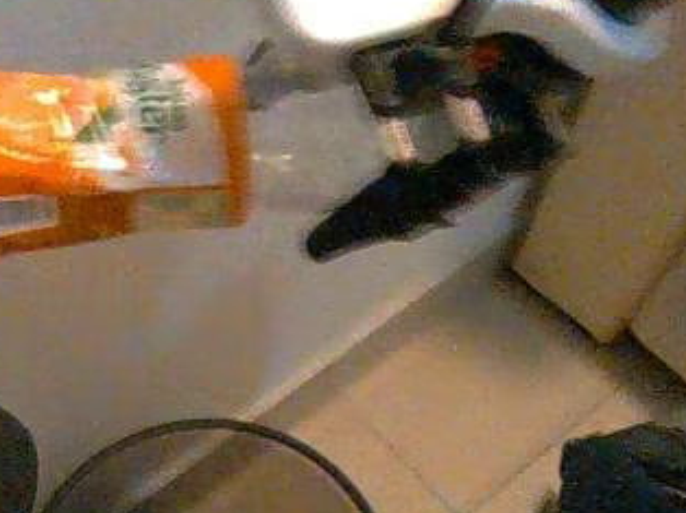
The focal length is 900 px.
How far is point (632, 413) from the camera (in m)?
0.874
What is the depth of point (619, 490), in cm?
9.0
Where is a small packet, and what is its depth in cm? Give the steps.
Position in the image: (33, 158)
Endpoints: (76, 77), (85, 240)
Apparent size = √((85 - 76)² + (240 - 77)²) = 163 px
Real size ≈ 4.7 cm
Distance = focal length × real size / apparent size = 900 × 4.7 / 163 = 26.0 cm
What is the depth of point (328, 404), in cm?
85.3
